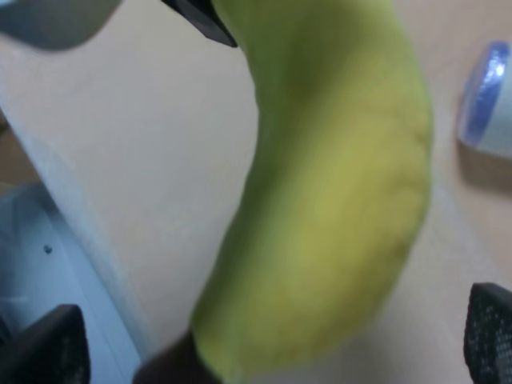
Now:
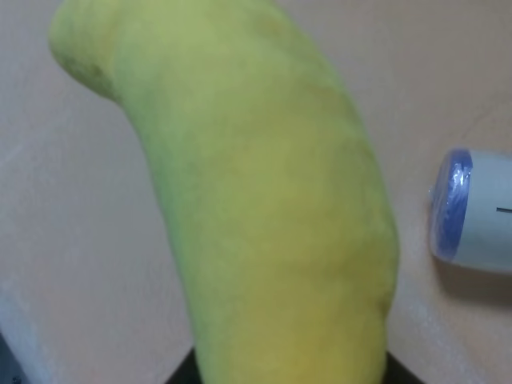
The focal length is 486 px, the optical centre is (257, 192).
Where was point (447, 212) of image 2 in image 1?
[481, 95]
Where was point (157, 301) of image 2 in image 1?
[196, 169]
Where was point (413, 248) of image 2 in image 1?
[440, 137]
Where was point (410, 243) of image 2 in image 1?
[438, 133]
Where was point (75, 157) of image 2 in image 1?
[123, 30]
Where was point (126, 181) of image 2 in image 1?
[171, 57]
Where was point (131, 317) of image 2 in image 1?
[172, 181]
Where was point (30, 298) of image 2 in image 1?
[78, 157]
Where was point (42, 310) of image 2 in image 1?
[89, 169]
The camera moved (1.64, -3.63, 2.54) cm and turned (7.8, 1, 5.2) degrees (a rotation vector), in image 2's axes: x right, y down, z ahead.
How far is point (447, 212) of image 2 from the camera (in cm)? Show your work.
In image 1: (481, 95)
Lens distortion: small
Corrected for the turn = (481, 95) rotated by (-7.8, -1, -5.2) degrees = (460, 144)
Parallax in y = 144 - 212 = -68 px
Pixels from centre = 144 - 192 = -48 px
Depth = (focal length × move down - pixels from centre × move ahead) / parallax = (486 × (-3.63) - (-48) × 2.54) / (-68) = (-1764.18 - (-121.92)) / (-68) = -1642.26 / (-68) = 24.2 cm
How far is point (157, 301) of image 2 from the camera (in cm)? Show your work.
In image 1: (196, 169)
Lens distortion: small
Corrected for the turn = (196, 169) rotated by (-7.8, -1, -5.2) degrees = (188, 241)
Parallax in y = 241 - 301 = -60 px
Pixels from centre = 241 - 192 = 49 px
Depth = (focal length × move down - pixels from centre × move ahead) / parallax = (486 × (-3.63) - 49 × 2.54) / (-60) = (-1764.18 - 124.46) / (-60) = -1888.64 / (-60) = 31.5 cm
